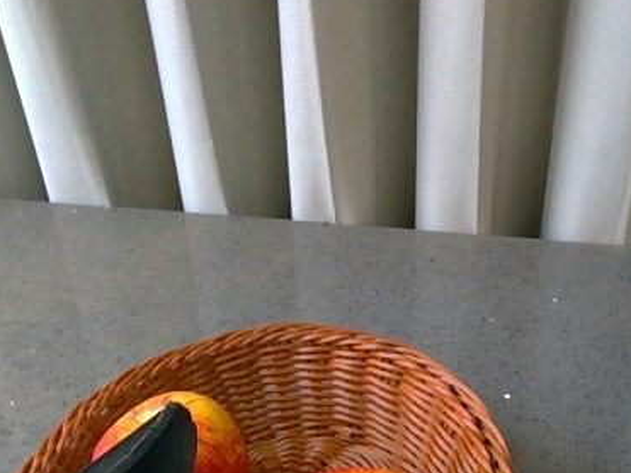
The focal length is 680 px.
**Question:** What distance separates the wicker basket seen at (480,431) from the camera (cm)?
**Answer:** 32.3cm.

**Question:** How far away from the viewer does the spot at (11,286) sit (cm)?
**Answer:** 62.8cm.

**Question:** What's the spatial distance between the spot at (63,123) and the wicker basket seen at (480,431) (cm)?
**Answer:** 54.0cm.

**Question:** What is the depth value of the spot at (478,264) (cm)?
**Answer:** 61.3cm.

